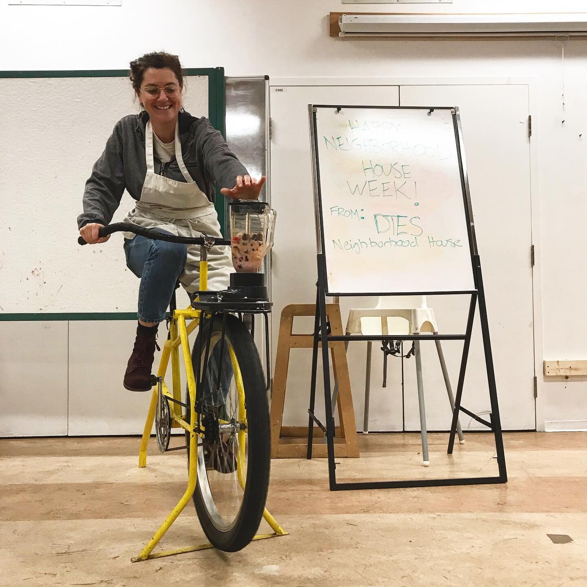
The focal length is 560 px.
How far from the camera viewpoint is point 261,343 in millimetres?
2879

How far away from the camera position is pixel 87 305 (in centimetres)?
276

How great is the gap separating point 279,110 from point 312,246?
73 cm

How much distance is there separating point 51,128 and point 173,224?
3.93 ft

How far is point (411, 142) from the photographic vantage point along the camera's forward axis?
2402mm

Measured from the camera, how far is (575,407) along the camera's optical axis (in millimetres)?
2994

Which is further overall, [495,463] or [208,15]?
[208,15]

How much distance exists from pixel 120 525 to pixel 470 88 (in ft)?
8.69

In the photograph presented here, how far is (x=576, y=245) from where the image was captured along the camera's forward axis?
9.90 ft

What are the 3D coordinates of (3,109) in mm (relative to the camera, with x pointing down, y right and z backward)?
(-893, -1413, -2717)

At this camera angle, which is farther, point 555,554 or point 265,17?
point 265,17

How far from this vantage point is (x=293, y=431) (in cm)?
271

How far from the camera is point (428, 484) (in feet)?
6.66

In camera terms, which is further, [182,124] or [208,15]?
[208,15]

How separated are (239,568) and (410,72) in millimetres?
2588

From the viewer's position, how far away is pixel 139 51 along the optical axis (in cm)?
297

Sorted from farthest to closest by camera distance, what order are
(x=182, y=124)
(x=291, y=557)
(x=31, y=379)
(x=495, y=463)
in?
(x=31, y=379) > (x=495, y=463) > (x=182, y=124) > (x=291, y=557)

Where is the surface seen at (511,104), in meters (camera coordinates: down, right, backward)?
(-1.01, 1.16, -2.98)

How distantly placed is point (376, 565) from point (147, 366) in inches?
39.8

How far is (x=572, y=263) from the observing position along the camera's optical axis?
3012 millimetres

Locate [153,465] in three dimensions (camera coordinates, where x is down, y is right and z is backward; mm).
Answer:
(724, -590, -2354)

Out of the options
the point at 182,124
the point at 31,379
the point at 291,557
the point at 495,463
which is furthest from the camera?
the point at 31,379

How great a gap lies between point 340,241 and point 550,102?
1.64 metres
